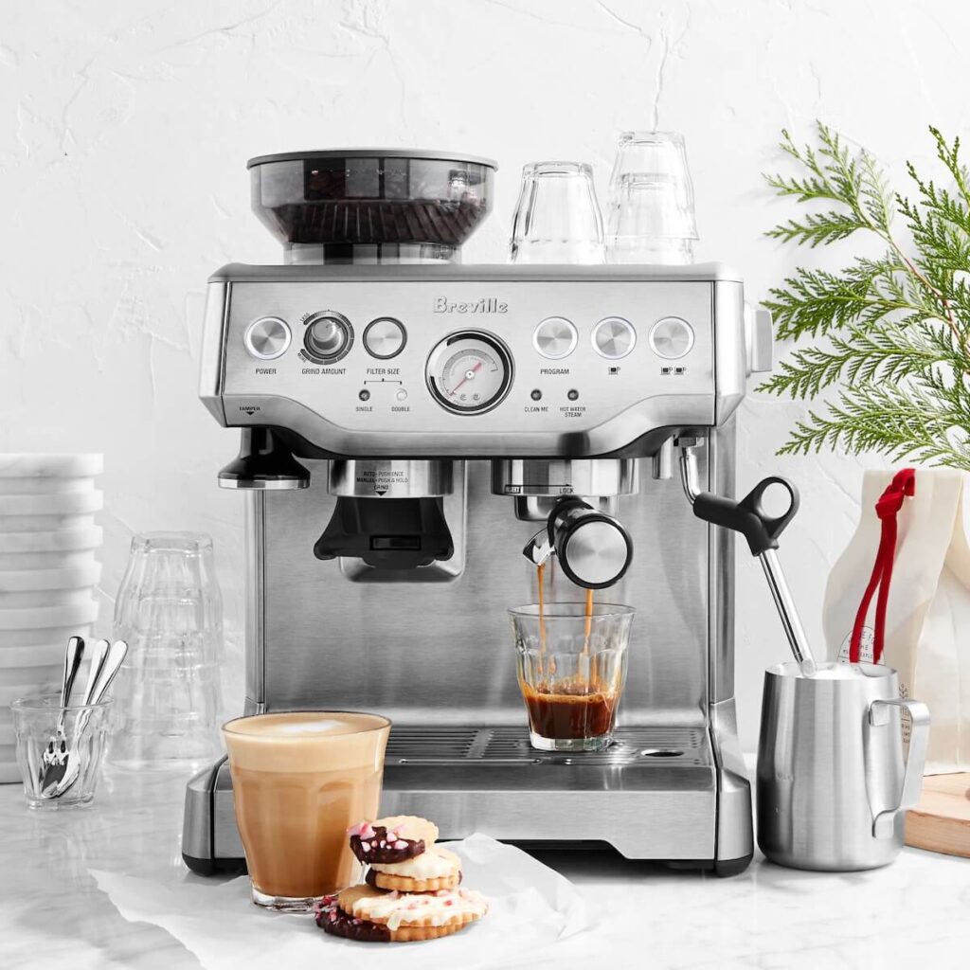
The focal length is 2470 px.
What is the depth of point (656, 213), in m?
1.427
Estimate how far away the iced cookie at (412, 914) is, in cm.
122.6
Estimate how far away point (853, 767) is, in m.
1.319
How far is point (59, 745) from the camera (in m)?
1.462
